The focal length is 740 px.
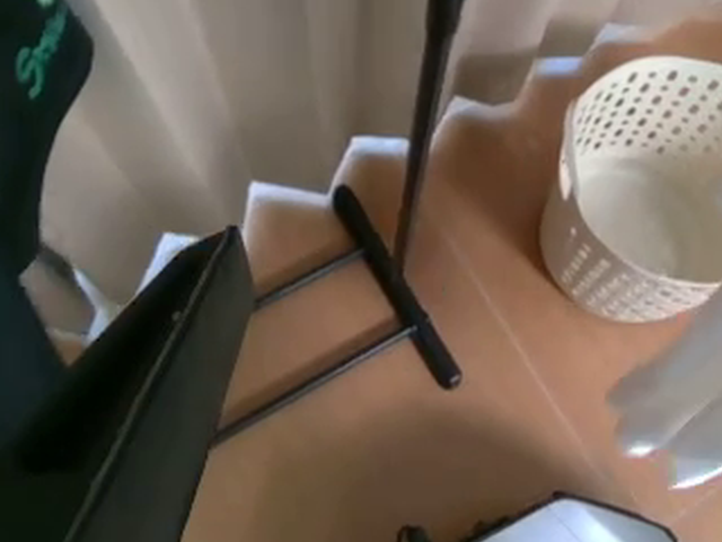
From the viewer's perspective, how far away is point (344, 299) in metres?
1.321

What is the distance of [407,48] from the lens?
1.068 m

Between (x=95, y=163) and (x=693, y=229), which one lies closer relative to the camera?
(x=95, y=163)

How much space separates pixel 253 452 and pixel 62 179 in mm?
542

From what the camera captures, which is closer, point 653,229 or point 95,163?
point 95,163

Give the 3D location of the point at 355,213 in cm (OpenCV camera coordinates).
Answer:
(-0.7, -10.4, 134.2)

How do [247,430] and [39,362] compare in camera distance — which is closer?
[39,362]

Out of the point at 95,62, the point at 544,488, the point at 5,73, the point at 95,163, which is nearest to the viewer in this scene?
the point at 5,73

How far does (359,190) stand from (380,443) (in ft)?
1.530

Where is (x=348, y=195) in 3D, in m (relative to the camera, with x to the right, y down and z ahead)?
(-0.019, -0.137, 1.354)

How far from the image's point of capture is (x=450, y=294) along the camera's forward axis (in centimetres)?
132.7

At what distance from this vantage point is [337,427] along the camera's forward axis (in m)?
1.247

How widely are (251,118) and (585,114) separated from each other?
1.733 feet

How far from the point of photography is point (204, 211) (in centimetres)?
114.4

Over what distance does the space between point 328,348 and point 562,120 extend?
66.2cm

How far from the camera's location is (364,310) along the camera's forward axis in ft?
4.314

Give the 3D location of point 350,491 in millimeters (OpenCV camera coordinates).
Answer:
(-14, 360, 1211)

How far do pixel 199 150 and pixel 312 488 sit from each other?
22.38 inches

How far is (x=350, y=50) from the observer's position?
1.050 metres

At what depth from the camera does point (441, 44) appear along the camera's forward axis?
586mm

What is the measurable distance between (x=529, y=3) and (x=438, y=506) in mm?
813

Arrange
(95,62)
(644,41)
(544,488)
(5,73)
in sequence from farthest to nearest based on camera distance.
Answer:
(644,41), (544,488), (95,62), (5,73)

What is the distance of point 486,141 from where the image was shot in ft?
4.712
